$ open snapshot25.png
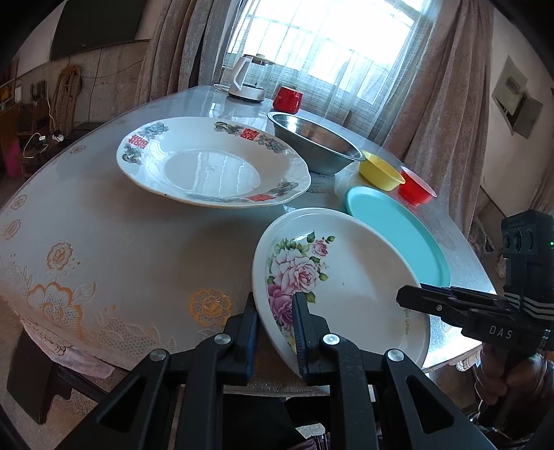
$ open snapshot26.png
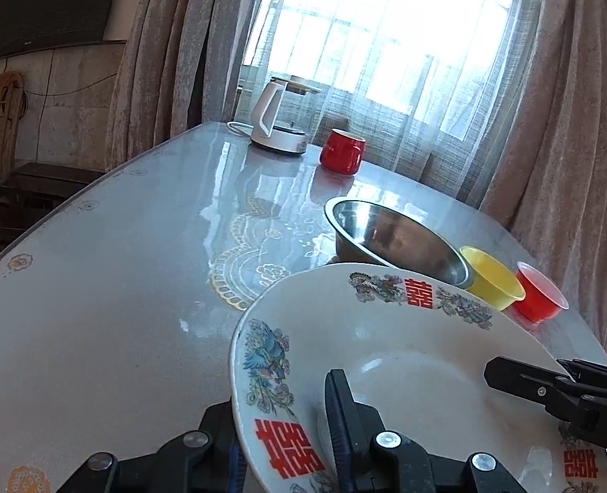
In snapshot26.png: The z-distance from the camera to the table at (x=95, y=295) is twenty centimetres.
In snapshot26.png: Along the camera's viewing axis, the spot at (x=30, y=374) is thirteen centimetres out.
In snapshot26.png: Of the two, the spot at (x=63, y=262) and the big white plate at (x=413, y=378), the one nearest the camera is the big white plate at (x=413, y=378).
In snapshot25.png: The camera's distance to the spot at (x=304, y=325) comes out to nine centimetres.
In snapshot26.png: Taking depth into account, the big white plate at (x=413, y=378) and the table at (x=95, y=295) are twenty-three centimetres apart.
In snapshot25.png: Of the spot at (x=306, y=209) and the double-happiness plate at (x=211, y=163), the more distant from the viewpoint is the double-happiness plate at (x=211, y=163).
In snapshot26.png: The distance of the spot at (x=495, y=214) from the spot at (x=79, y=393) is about one hundred thirty centimetres.
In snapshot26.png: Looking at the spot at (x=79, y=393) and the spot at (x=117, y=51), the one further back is the spot at (x=117, y=51).
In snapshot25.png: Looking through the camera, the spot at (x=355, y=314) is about fifteen centimetres away.
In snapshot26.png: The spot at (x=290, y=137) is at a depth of sixty-seven centimetres.
